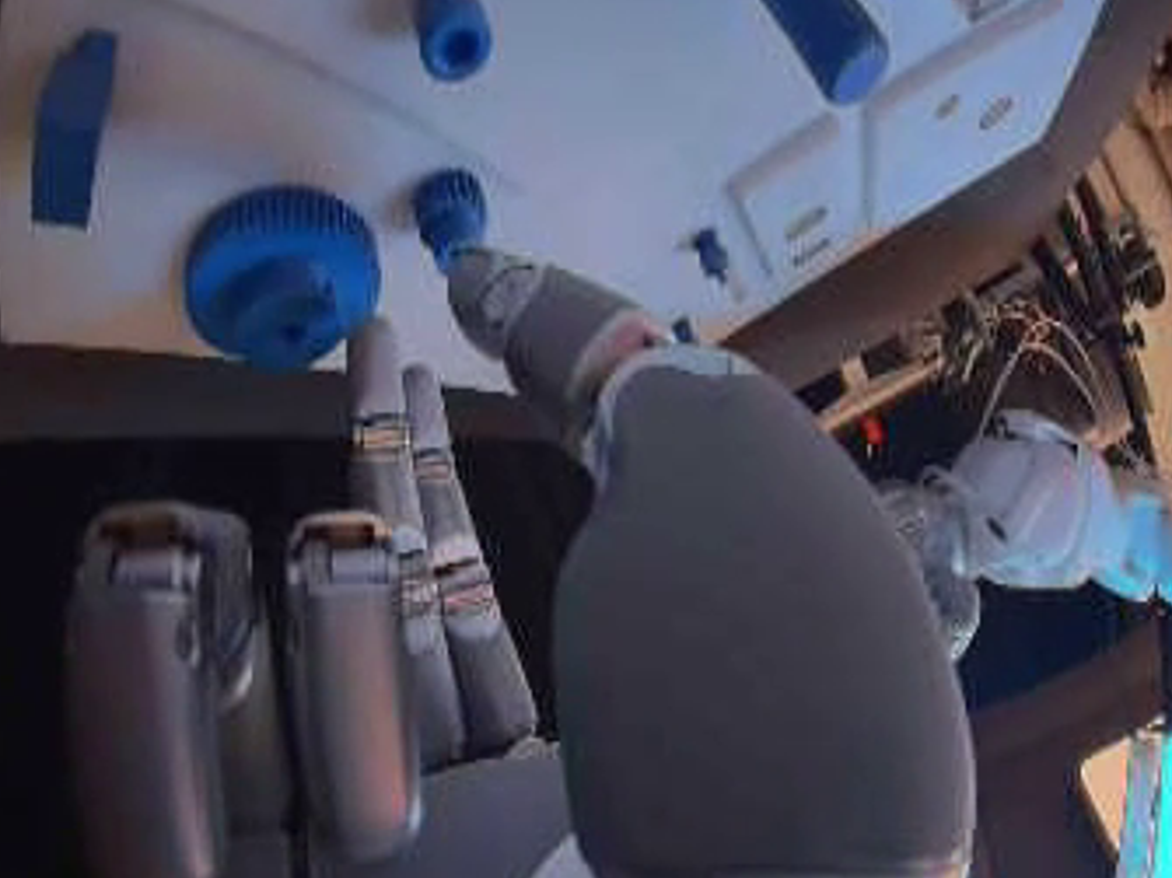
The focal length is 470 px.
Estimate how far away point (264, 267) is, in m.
0.11
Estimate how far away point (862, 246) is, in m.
0.26
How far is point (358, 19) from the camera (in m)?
0.07
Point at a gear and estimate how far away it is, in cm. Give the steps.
Position in the image: (278, 274)
Endpoints: (281, 187), (281, 369)
Apparent span = 369 − 187 = 182 px
Real span ≈ 4.7 cm
Depth = focal length × real span / apparent span = 470 × 4.7 / 182 = 12.1 cm
